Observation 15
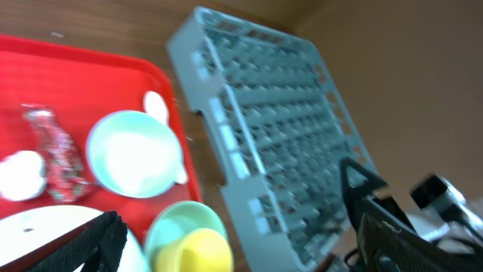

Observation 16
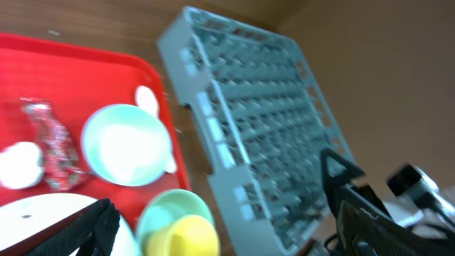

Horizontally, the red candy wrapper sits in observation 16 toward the left.
